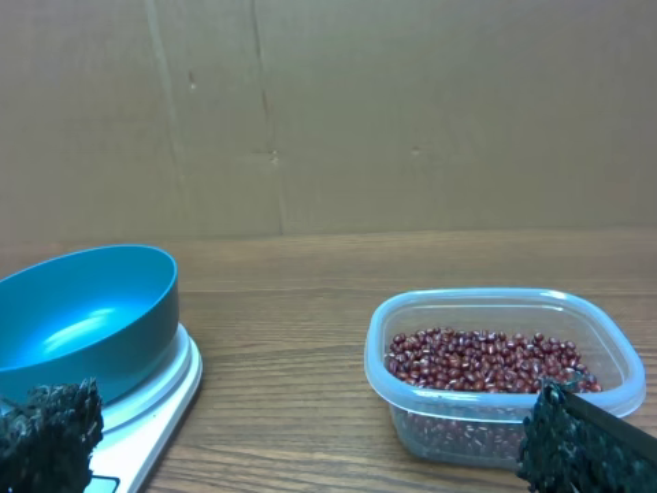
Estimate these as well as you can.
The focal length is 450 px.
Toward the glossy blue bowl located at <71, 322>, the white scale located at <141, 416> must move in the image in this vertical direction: up.
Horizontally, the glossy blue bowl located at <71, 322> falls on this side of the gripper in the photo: left
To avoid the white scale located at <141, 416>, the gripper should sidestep right.
